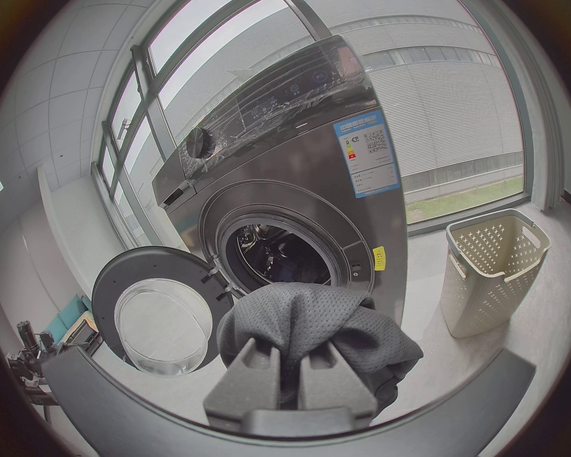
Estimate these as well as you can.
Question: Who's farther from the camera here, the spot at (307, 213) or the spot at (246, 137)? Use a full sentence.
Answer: Of the pair the spot at (307, 213) and the spot at (246, 137), the one farther out is the spot at (307, 213).

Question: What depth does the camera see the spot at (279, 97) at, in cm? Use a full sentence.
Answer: The spot at (279, 97) sits 17.4 cm from the camera.

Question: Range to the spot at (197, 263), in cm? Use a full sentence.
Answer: In camera coordinates, the spot at (197, 263) has a depth of 39.6 cm.

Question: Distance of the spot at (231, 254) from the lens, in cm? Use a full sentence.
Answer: The depth of the spot at (231, 254) is 42.9 cm.

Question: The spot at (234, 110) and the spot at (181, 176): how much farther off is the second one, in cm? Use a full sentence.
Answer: The additional distance from the camera to the spot at (181, 176), beyond the spot at (234, 110), is 9.5 cm.

